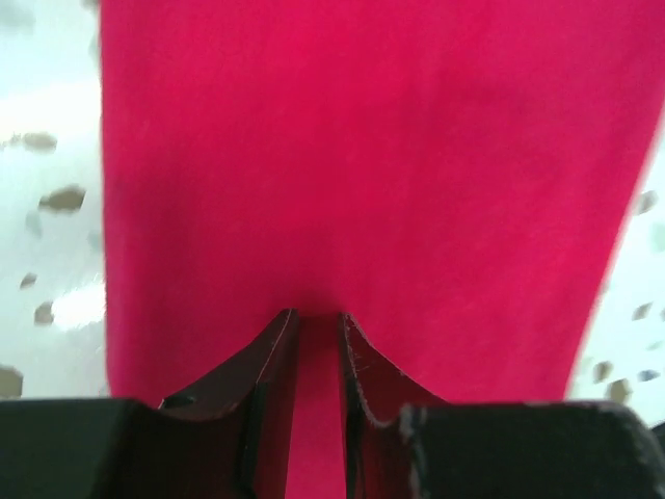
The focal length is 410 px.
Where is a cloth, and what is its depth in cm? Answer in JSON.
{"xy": [414, 166], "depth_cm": 15.3}
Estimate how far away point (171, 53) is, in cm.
12.5
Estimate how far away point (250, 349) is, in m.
0.103
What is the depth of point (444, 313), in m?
0.174
